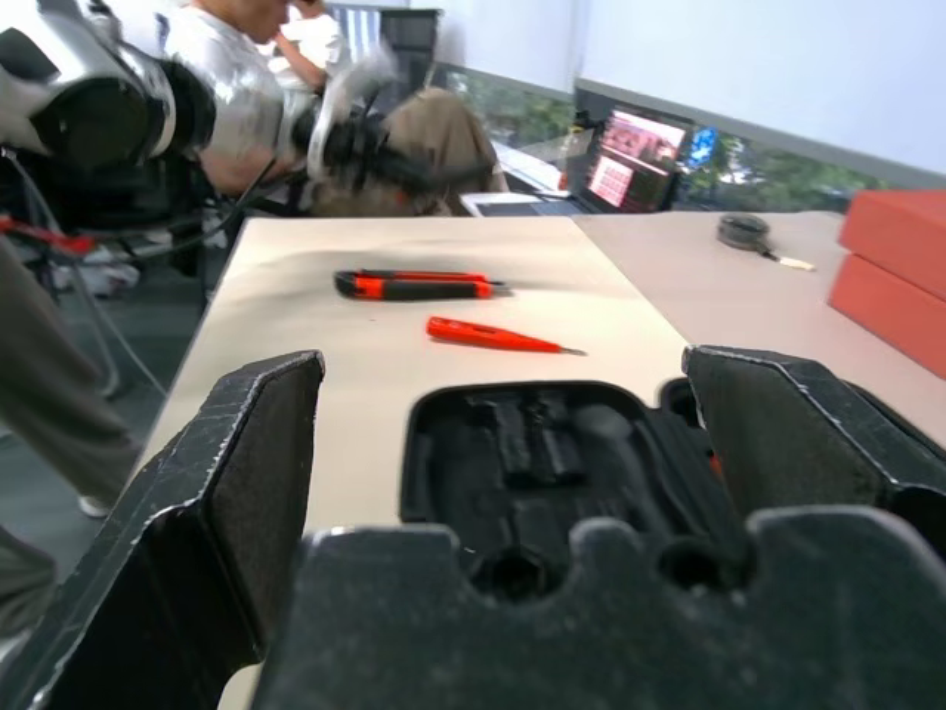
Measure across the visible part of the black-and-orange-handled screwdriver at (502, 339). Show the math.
Physical size ≈ 12.3 cm
Edge pixels: (427, 326), (586, 354)
Apparent size = √((586 − 427)² + (354 − 326)²) = 161 px
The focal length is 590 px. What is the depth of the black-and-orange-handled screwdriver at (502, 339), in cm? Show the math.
Distance from the camera = focal length × physical size ÷ apparent size = 590 × 12.3 ÷ 161 = 45.1 cm
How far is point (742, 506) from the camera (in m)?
0.085
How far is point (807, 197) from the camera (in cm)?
95.7
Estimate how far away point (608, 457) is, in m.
0.318
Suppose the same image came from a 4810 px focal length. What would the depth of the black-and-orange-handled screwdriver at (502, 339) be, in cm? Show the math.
Distance from the camera = focal length × physical size ÷ apparent size = 4810 × 12.3 ÷ 161 = 367.5 cm
